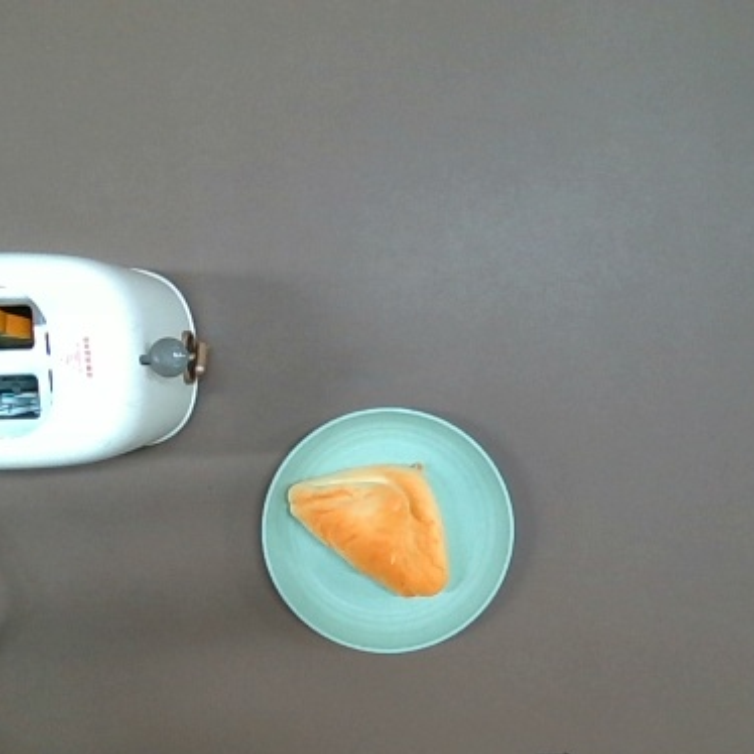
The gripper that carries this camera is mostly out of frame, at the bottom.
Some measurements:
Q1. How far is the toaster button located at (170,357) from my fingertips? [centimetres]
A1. 35.7 cm in a straight line.

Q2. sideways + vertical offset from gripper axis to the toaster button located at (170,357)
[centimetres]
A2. Shift 10.8 cm to the left and 8.9 cm up.

